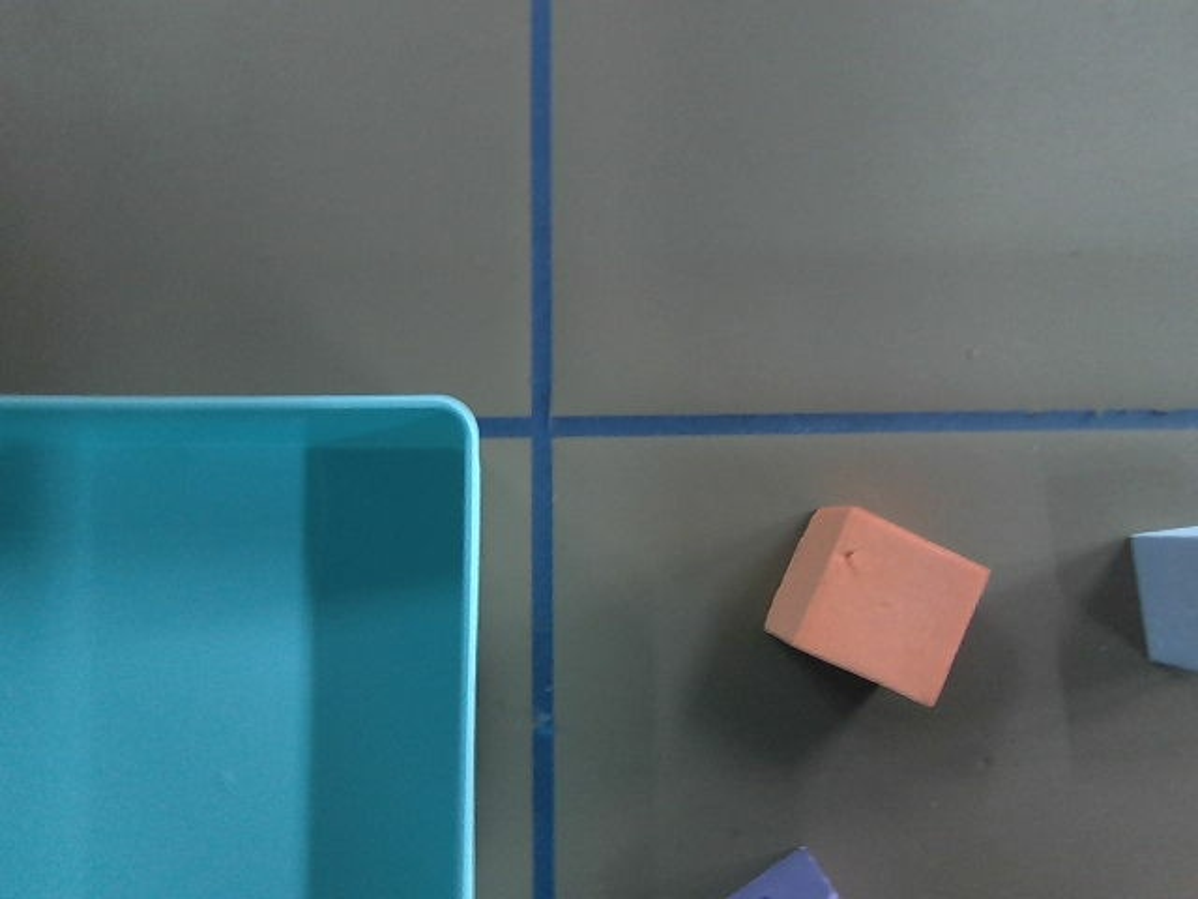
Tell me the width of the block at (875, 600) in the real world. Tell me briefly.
Probably around 3.0 inches.
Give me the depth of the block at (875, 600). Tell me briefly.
13.9 inches from the camera.
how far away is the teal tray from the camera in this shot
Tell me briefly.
15.7 inches.
